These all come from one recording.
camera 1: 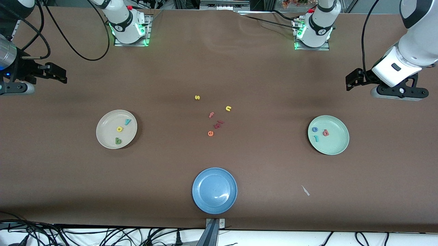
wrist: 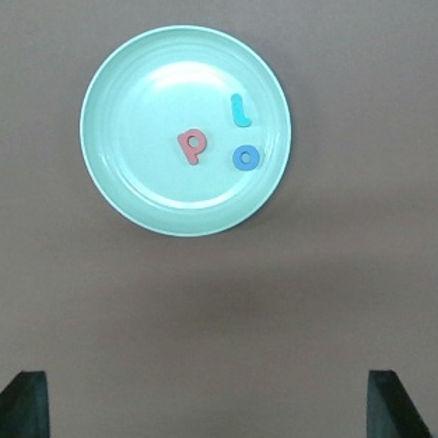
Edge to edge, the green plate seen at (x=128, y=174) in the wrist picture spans 19.8 centimeters.
